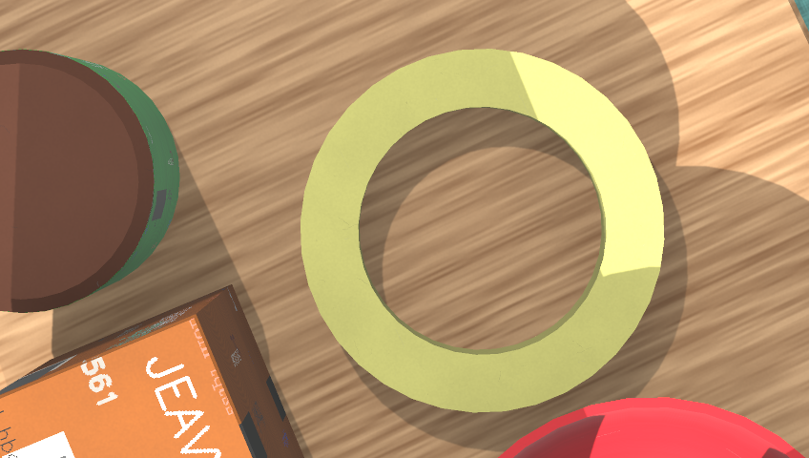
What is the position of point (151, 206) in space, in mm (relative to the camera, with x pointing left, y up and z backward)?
(71, 6, -908)

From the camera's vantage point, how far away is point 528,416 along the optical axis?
3.334 ft

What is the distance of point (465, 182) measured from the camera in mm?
1014

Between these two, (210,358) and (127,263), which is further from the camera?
(127,263)

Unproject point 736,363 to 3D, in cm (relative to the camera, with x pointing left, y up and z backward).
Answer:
(-10.4, -4.2, -101.6)

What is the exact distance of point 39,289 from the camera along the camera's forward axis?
0.91 m

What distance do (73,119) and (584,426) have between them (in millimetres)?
187

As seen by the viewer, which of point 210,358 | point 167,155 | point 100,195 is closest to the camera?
point 210,358

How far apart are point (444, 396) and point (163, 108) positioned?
127 mm

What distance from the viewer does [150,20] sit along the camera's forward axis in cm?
101.3

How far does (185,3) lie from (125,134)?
0.12 meters

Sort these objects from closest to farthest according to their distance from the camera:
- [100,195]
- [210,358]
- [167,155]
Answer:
[210,358] < [100,195] < [167,155]

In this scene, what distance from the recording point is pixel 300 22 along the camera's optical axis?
1013mm

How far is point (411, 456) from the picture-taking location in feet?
3.33

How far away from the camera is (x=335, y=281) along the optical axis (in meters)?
0.99

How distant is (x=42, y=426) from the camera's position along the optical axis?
0.84 metres

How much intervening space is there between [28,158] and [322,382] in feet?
0.50

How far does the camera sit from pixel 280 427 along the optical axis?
3.180 feet

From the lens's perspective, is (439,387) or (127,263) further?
(439,387)

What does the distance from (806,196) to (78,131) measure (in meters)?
0.24

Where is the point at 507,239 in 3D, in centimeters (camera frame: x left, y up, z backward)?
(-3.2, -0.3, -101.5)
